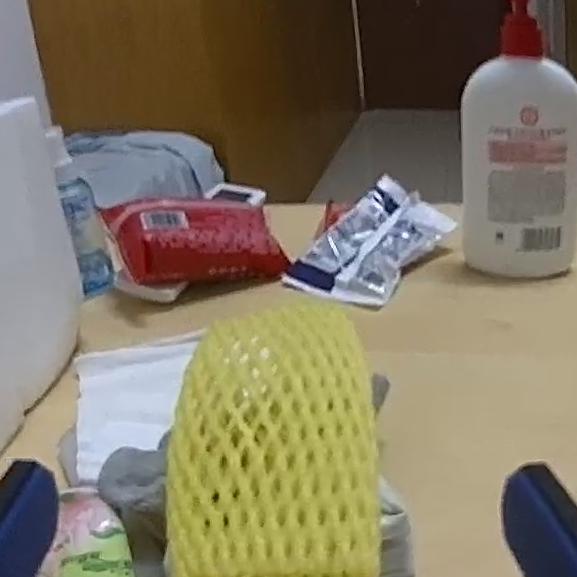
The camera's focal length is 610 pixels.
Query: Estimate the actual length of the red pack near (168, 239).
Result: It measures roughly 10.8 cm.
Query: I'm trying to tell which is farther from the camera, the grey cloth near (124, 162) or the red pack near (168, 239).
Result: The grey cloth, I'd say.
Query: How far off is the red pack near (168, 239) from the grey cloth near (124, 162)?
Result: Looks like 127.9 cm.
